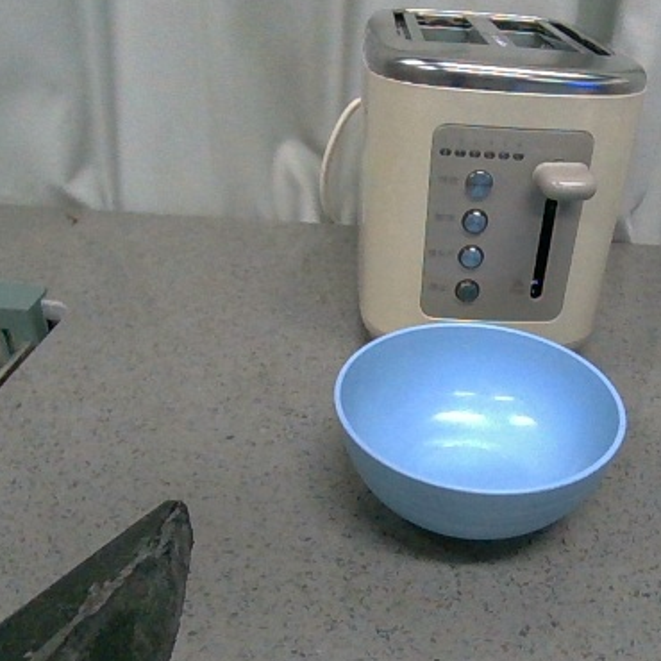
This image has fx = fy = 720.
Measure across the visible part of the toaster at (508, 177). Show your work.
Actual size ≈ 14.9 cm
Endpoints: (363, 170), (621, 184)
Size in pixels = √((621 - 363)² + (184 - 170)²) = 258 px
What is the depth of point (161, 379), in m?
0.445
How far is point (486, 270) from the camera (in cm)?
42.0
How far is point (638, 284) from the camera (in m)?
0.618
